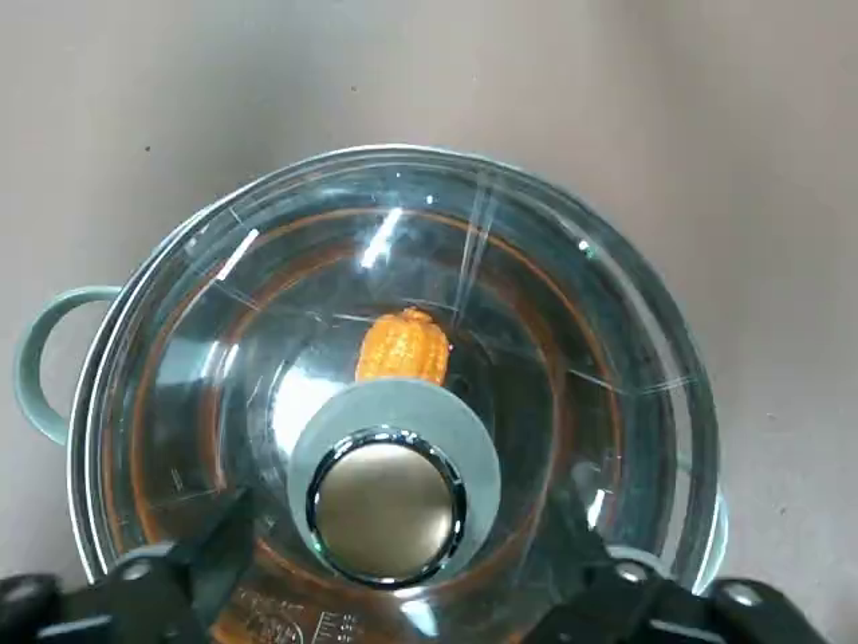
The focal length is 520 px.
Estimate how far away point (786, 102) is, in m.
0.36
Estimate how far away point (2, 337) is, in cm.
33.0
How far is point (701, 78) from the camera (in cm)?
35.6
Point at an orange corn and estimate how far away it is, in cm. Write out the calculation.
Position in the image: (404, 345)
Opposite edges: (362, 343), (448, 347)
Span in pixels = √((448 − 362)² + (347 − 343)²) = 86 px
Real span ≈ 4.1 cm
Distance from the camera = focal length × real span / span in pixels = 520 × 4.1 / 86 = 24.8 cm
